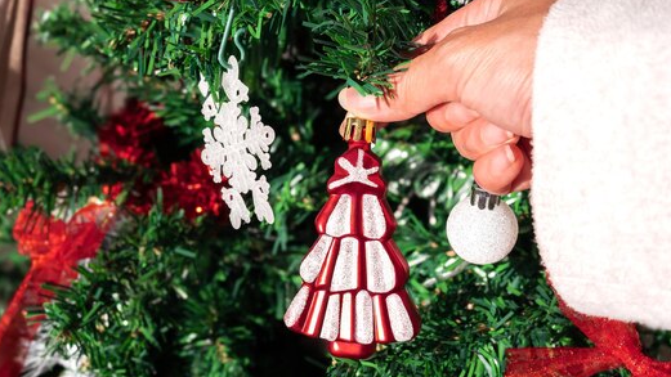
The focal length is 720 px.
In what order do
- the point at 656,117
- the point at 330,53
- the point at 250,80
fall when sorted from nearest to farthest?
the point at 656,117 < the point at 330,53 < the point at 250,80

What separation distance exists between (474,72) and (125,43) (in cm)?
30

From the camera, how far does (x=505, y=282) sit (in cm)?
55

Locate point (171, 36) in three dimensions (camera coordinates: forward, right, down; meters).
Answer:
(0.48, -0.11, -0.10)

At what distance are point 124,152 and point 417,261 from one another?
0.32 meters

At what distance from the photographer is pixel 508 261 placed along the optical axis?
56cm

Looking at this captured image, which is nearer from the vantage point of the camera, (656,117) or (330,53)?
(656,117)

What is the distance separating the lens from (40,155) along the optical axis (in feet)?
2.29

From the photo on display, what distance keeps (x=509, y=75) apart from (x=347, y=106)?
103mm

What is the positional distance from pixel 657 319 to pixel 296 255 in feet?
1.22

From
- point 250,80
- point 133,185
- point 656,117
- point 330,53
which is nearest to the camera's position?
point 656,117

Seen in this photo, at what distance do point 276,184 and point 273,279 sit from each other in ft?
0.38

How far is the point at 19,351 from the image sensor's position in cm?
73

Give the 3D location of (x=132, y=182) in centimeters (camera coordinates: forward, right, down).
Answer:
(71, -20, -1)

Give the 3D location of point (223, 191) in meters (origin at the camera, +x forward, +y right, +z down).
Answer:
(0.46, -0.07, 0.00)

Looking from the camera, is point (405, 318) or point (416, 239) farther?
point (416, 239)

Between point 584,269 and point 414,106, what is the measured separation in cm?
14

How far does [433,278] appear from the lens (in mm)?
595

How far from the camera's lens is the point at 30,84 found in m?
1.14

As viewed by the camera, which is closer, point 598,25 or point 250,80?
point 598,25

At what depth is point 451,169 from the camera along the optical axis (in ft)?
2.05

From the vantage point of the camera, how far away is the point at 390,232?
0.43 meters

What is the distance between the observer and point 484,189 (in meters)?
0.45
